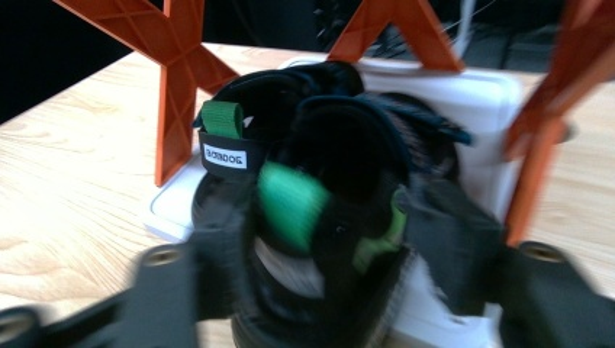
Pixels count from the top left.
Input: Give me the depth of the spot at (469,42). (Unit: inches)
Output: 63.1
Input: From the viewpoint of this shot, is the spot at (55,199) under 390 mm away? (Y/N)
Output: Y
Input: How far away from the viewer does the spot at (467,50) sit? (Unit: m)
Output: 1.590
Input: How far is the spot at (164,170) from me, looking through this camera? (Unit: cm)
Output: 24.4
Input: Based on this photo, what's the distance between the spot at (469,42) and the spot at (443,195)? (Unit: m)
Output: 1.840
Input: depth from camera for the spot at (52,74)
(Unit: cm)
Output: 58.5
